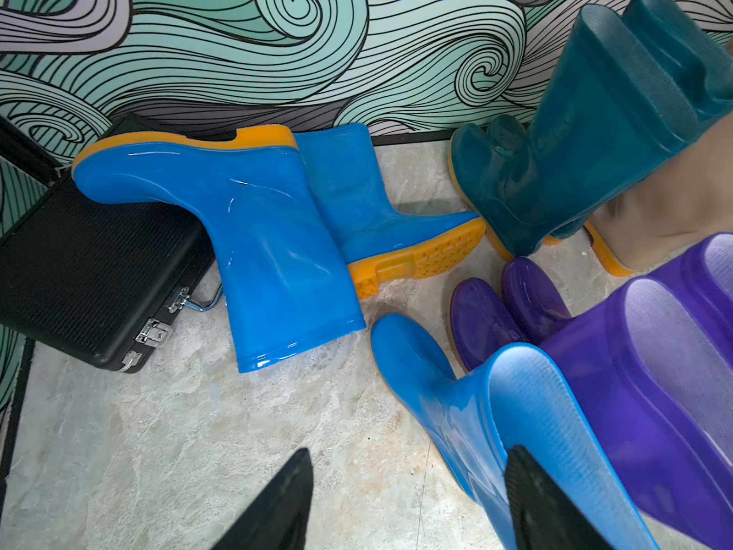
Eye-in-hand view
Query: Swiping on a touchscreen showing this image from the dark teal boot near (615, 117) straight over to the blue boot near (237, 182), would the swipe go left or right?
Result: left
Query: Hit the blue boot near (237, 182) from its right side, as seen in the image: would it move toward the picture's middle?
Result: no
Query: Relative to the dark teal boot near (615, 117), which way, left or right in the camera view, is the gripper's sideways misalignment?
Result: left
